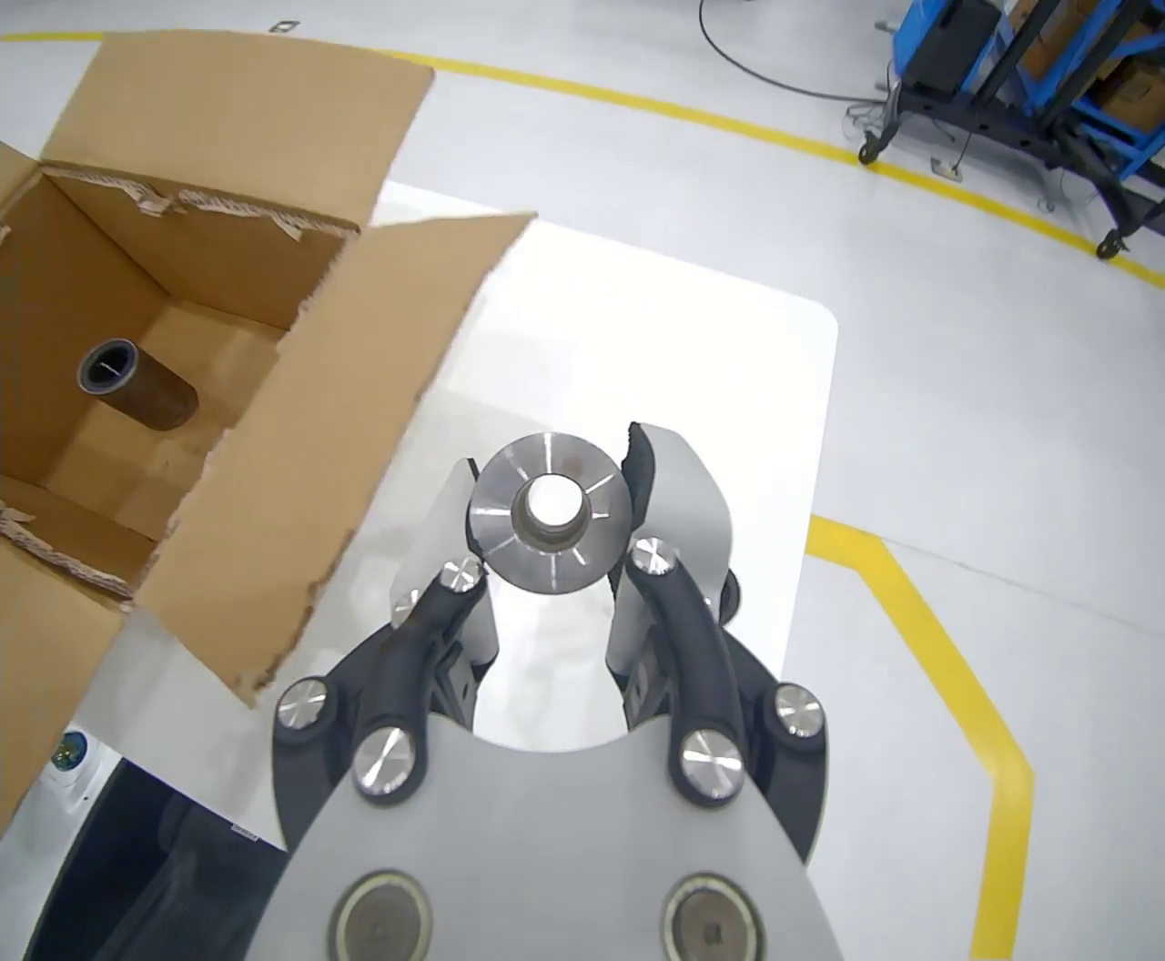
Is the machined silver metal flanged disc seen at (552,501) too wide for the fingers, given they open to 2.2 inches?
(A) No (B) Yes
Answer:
A
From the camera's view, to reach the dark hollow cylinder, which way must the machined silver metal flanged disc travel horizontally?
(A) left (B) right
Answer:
A
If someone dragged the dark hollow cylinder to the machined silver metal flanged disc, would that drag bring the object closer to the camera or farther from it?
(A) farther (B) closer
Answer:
B
